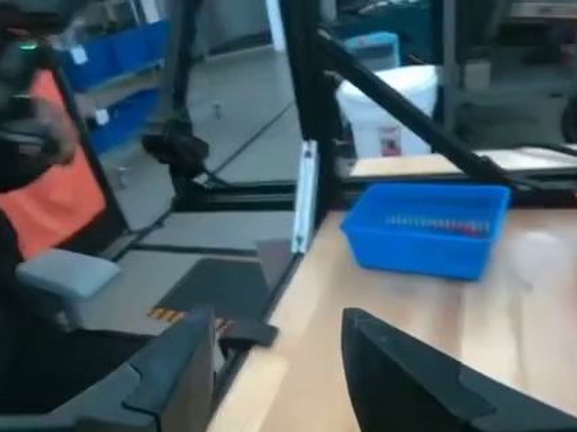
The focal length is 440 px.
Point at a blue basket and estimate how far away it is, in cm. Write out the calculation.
Position in the image: (434, 238)
Edges: (342, 228), (499, 233)
Span in pixels = √((499 − 342)² + (233 − 228)²) = 157 px
Real span ≈ 14.8 cm
Distance from the camera = focal length × real span ÷ span in pixels = 440 × 14.8 ÷ 157 = 41.5 cm
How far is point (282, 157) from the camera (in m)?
3.13
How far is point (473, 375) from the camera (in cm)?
7.2
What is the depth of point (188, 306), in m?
1.93
